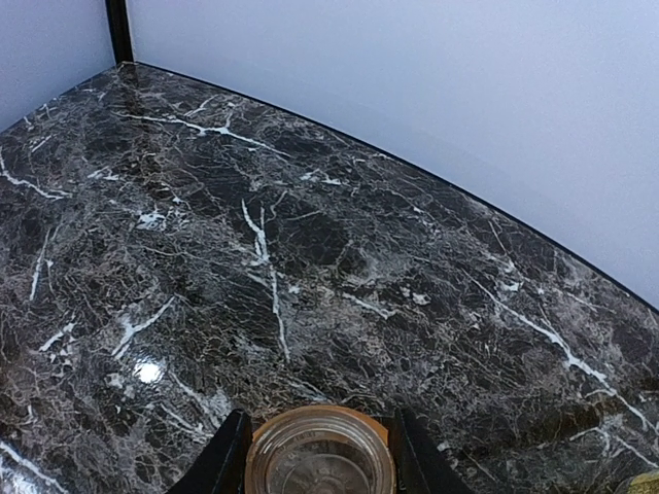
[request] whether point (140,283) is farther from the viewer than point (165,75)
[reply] no
